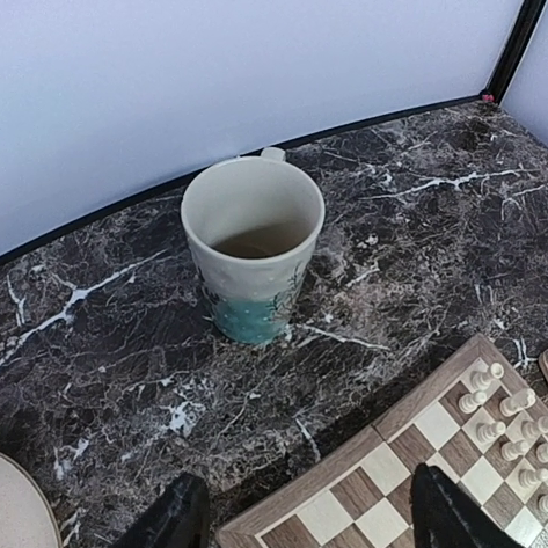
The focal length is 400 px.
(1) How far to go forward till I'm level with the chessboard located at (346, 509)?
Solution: About 10.1cm.
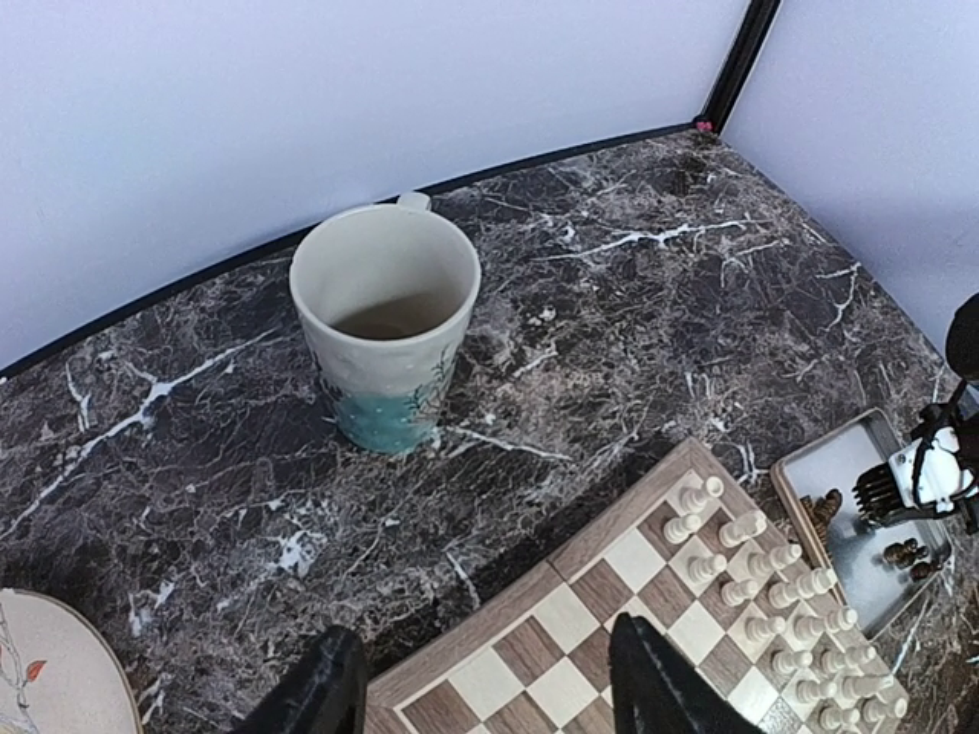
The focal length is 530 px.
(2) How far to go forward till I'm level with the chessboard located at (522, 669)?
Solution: About 10.2cm.
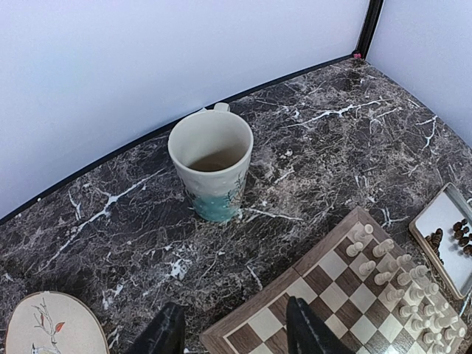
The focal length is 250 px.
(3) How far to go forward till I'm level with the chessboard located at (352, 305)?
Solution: About 11.5cm.
